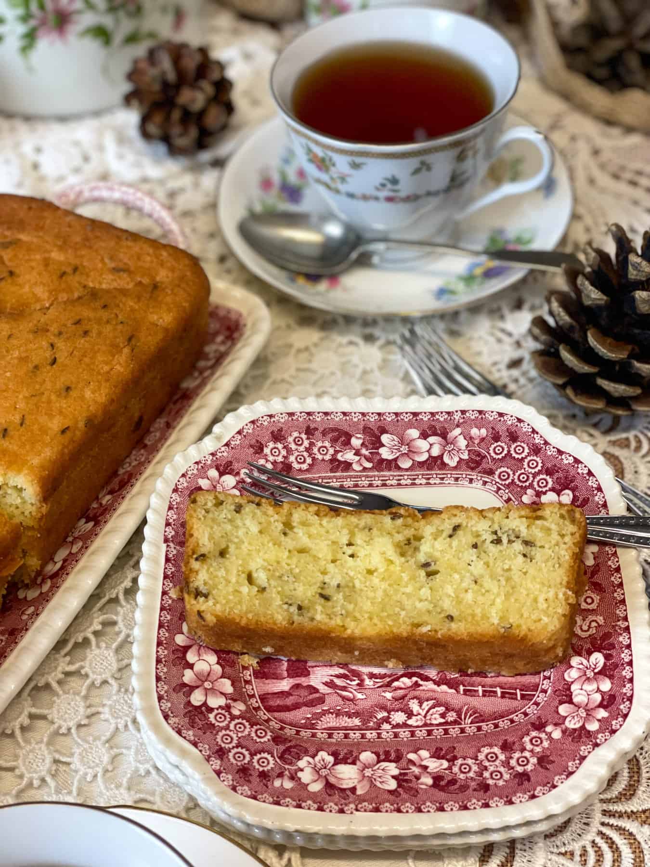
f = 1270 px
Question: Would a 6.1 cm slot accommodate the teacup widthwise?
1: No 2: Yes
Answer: 1

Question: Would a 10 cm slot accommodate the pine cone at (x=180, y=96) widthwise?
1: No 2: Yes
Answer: 2

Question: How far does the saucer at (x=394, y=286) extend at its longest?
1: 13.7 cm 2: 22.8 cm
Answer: 1

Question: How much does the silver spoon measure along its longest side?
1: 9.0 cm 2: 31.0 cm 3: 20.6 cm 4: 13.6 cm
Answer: 4

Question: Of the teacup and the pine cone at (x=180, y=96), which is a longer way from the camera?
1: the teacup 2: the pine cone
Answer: 2

